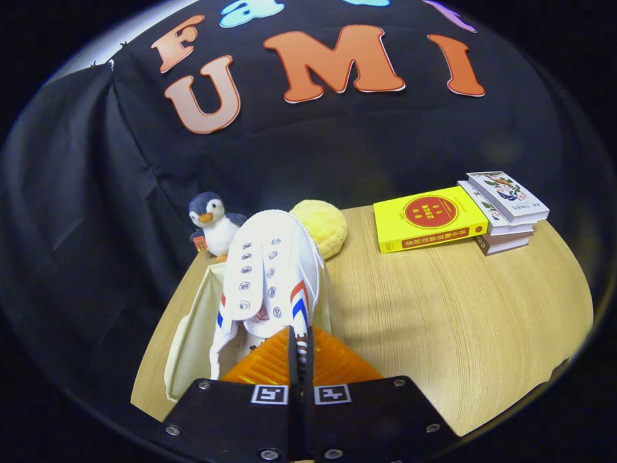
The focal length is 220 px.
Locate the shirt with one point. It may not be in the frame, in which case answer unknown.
unknown

Where in the image do you see the yellow round plush, and how far from the camera (in centimetres)? It may not be in the frame, in which case answer unknown.
<323, 225>, 46 centimeters

Find a pale storage box and give the pixel. It may not be in the frame, in which case answer unknown.
<195, 333>

Where in the image can you see the plush penguin? It may not be in the frame, in which case answer unknown.
<213, 225>

ok so the spot at <153, 270> and the spot at <222, 107>, which one is further away from the camera in this shot
spot at <153, 270>

What's the range from the camera to the spot at <117, 277>? Use centimetres. Roughly is fine.
64

